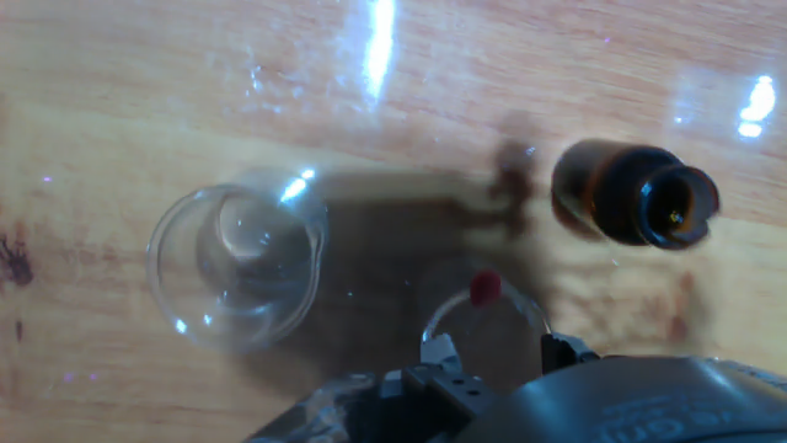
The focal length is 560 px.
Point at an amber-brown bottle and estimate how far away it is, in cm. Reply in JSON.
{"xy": [627, 186], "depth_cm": 28.3}
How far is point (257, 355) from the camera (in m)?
0.379
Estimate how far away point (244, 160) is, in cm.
35.3
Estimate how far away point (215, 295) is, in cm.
36.8
